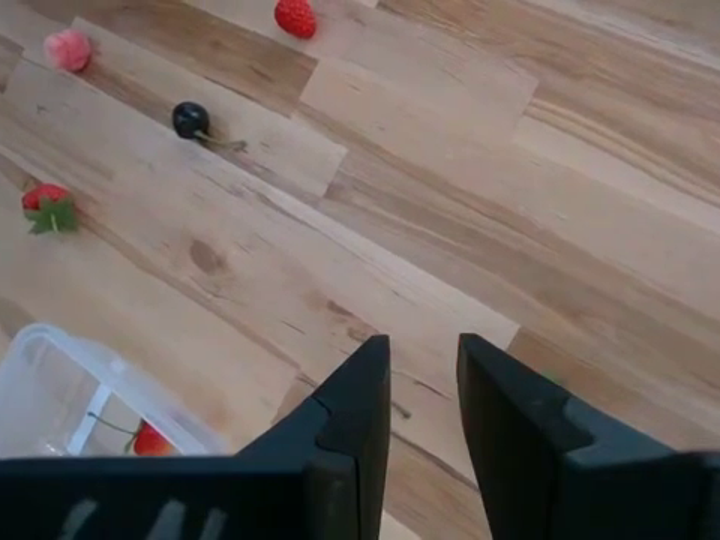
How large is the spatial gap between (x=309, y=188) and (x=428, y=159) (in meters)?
0.079

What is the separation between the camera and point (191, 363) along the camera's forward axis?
0.340m

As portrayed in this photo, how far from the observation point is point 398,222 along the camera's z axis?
0.296m

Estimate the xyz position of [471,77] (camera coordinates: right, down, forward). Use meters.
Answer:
(0.067, -0.115, 0.288)

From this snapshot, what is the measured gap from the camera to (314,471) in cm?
3.8

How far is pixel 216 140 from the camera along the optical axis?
34.9 centimetres

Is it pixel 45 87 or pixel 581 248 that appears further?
pixel 45 87

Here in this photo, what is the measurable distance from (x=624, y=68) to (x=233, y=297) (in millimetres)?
273

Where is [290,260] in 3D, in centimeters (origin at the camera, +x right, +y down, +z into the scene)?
(-4.5, -0.6, 32.0)

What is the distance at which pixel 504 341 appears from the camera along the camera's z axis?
0.878ft

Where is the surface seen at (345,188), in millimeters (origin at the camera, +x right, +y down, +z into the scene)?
(-9, -52, 310)

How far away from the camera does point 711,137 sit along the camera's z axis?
240 millimetres

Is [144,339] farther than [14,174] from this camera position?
No

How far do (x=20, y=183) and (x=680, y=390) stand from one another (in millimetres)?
496

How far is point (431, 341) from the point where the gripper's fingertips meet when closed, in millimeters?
177

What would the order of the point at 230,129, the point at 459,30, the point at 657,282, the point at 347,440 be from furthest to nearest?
the point at 230,129
the point at 459,30
the point at 657,282
the point at 347,440

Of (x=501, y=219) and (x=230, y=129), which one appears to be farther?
(x=230, y=129)

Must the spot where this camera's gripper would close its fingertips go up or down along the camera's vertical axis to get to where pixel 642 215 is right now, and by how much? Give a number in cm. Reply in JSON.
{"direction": "up", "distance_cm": 4.8}

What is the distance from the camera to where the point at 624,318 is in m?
0.247

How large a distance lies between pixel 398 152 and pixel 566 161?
98 mm

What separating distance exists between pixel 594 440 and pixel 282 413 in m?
0.271

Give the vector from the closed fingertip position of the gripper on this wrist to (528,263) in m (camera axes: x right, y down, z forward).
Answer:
(0.078, -0.023, 0.158)

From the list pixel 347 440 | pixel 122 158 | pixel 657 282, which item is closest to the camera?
pixel 347 440

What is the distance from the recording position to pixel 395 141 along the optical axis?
30.1cm

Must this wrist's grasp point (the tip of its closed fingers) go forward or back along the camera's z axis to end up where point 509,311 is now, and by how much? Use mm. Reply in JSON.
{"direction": "forward", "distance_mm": 160}

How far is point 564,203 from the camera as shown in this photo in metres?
0.263

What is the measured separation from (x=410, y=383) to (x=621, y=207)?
15.1cm
